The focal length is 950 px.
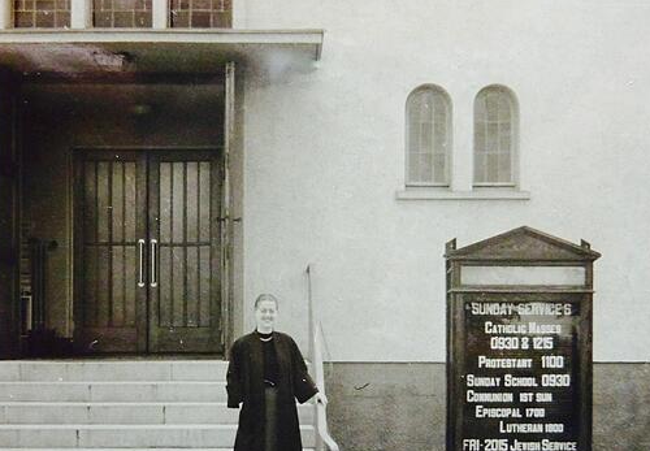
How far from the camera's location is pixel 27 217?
10.7 meters

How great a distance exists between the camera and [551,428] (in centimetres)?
794

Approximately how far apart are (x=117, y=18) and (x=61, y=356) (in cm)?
373

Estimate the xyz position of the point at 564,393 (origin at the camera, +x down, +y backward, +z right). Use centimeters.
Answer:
(138, -796, 197)

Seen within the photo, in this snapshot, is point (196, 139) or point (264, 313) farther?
point (196, 139)

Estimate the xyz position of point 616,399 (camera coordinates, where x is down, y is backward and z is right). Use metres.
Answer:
(1.79, -9.98, 3.00)

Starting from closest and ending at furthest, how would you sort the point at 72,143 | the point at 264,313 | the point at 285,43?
1. the point at 264,313
2. the point at 285,43
3. the point at 72,143

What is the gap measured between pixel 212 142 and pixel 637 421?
18.0ft

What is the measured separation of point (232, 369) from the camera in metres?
7.04

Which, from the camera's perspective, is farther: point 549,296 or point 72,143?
point 72,143

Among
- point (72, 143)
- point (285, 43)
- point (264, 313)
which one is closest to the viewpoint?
point (264, 313)

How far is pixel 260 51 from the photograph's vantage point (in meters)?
9.20

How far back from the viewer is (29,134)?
10690 millimetres

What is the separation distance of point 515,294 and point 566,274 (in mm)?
464

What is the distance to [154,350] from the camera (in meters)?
10.8

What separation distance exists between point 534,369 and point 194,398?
297cm

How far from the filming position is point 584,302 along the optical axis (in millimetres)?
7979

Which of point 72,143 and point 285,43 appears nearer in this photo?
point 285,43

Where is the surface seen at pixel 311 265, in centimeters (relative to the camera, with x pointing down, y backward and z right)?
(41, -975, -14)

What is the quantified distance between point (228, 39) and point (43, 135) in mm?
3145

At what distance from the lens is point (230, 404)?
7.00m

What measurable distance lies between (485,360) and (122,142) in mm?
5147

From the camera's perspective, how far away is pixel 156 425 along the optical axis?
8166 mm
